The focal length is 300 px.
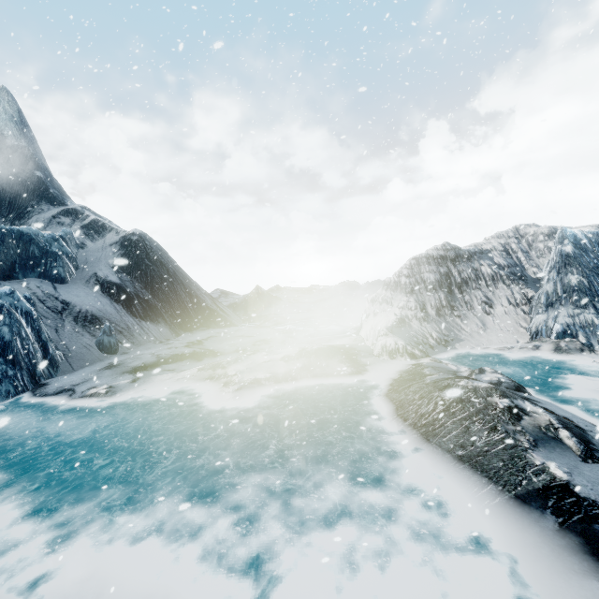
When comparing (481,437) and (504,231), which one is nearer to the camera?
(481,437)

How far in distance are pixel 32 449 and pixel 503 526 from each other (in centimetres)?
1187

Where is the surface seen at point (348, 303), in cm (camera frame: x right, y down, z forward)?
(601, 52, 3666)

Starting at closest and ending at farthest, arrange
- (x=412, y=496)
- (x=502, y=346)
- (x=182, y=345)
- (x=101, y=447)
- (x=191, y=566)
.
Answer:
1. (x=191, y=566)
2. (x=412, y=496)
3. (x=101, y=447)
4. (x=502, y=346)
5. (x=182, y=345)

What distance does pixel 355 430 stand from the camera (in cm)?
790

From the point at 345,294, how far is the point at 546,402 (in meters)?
47.4

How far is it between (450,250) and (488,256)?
2629 millimetres

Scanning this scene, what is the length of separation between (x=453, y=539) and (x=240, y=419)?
20.6 ft

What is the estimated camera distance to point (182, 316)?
27.1m

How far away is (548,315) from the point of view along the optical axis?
44.9 feet

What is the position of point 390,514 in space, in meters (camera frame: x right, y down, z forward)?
(1.54, 3.63, 5.06)

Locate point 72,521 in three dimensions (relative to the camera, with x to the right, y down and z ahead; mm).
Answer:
(-4322, 4233, 5703)

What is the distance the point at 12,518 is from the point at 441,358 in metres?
13.7

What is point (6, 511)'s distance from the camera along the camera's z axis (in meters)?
6.08

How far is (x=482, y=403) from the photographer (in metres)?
6.75

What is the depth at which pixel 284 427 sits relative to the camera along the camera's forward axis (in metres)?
8.52

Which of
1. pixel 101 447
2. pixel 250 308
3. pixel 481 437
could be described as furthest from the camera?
pixel 250 308

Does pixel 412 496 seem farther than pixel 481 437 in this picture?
No

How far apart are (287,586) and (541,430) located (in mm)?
5362

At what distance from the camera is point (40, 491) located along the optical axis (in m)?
6.76

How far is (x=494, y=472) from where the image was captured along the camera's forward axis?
5.27m

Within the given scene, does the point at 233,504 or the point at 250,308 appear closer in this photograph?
the point at 233,504

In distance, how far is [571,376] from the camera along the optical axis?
9.39 metres
